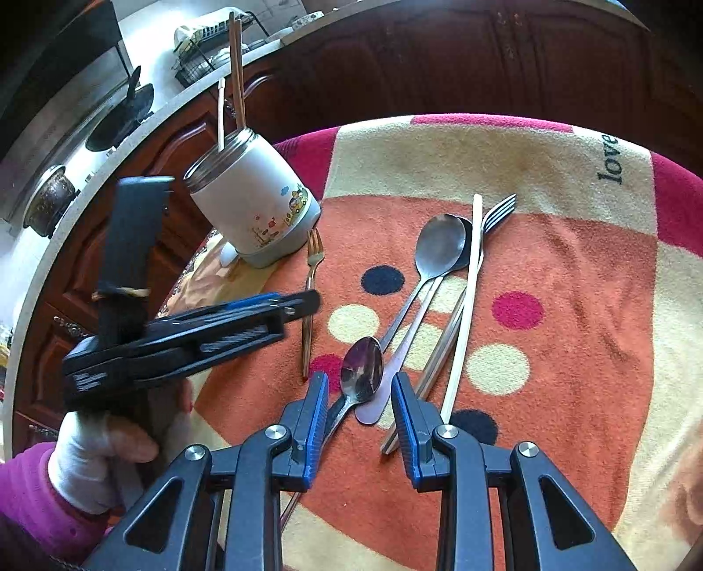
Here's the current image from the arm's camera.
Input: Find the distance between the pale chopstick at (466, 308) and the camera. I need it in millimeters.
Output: Roughly 156 millimeters from the viewpoint.
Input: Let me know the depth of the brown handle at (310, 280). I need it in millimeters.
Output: The camera is 233 millimeters from the brown handle at (310, 280).
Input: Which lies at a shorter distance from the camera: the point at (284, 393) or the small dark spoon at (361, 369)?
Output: The small dark spoon at (361, 369).
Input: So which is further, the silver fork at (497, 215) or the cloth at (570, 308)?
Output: It's the silver fork.
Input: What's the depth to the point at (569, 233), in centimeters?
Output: About 14.9 centimeters.
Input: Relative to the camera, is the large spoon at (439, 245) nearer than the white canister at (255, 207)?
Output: yes
